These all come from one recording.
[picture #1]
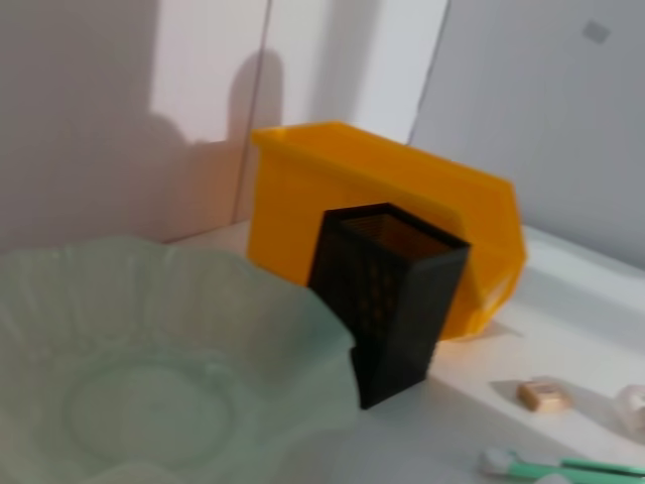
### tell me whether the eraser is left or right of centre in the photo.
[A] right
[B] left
[A]

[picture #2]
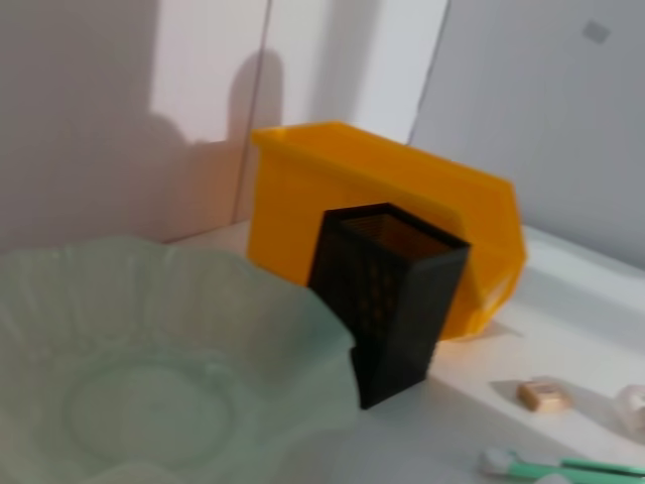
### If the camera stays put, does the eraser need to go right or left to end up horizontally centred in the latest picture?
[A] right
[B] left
[B]

